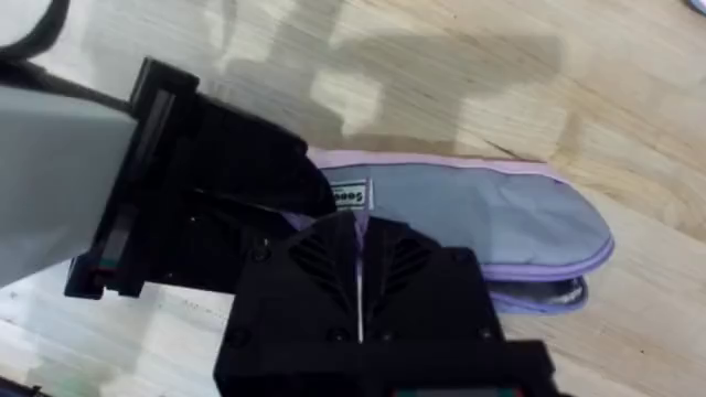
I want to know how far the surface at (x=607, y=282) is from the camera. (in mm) 329 millimetres
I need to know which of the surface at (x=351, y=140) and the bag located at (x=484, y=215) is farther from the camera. The surface at (x=351, y=140)
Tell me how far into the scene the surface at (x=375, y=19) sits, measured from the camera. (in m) 0.289 metres
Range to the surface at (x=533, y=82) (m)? 0.295 metres
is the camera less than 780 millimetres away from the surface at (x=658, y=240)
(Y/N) Y
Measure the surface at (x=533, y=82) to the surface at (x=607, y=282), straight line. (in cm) 17.6 centimetres
